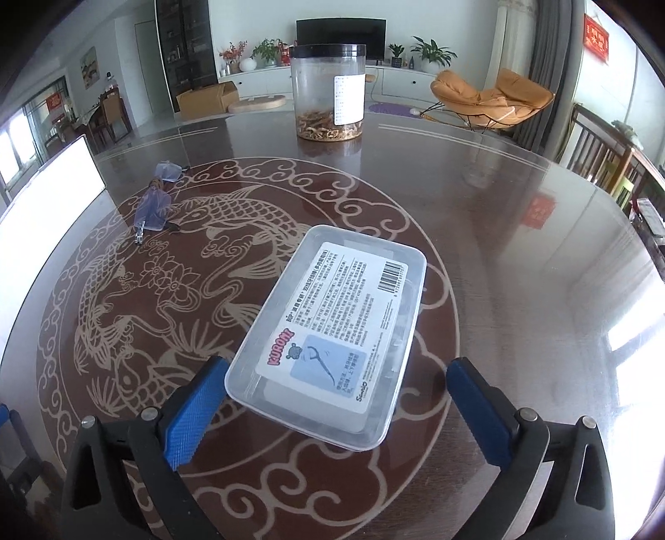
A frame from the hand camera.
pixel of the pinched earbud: not in view
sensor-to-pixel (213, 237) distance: 0.166 meters
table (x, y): (520, 216)
